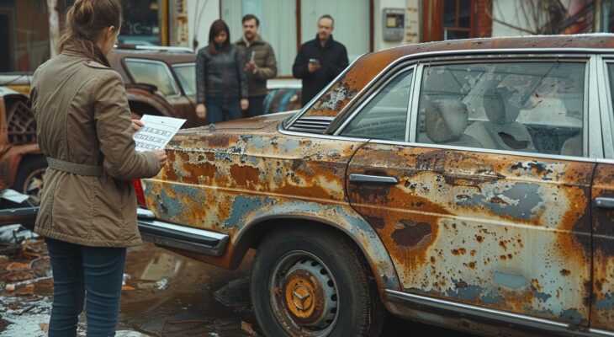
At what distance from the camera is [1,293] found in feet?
18.1

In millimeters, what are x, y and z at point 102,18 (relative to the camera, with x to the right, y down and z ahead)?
(-779, -571, 3141)

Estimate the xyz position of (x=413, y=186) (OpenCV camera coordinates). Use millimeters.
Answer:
(482, 82, 3742)

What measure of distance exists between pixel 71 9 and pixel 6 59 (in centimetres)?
834

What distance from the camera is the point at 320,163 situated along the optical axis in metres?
4.02

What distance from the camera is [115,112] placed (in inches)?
121

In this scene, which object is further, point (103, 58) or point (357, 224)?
point (357, 224)

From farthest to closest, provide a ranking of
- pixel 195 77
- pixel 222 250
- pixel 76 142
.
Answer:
pixel 195 77 → pixel 222 250 → pixel 76 142

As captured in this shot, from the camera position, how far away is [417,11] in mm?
14734

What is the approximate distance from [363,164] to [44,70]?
151cm

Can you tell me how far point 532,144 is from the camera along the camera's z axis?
3633 millimetres

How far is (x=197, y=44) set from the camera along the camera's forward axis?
13.1 metres

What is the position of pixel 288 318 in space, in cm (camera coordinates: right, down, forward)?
(-9, 78, 430)

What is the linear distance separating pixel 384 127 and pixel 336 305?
91 centimetres

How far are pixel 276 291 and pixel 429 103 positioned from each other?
126cm

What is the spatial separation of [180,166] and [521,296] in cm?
204

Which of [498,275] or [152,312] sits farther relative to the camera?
[152,312]

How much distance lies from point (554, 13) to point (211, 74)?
8649 millimetres

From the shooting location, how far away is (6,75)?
28.6ft

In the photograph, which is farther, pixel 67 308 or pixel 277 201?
pixel 277 201

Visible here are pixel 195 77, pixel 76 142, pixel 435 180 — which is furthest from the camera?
pixel 195 77

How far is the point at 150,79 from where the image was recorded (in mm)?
9430

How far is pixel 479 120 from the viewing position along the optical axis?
3832mm
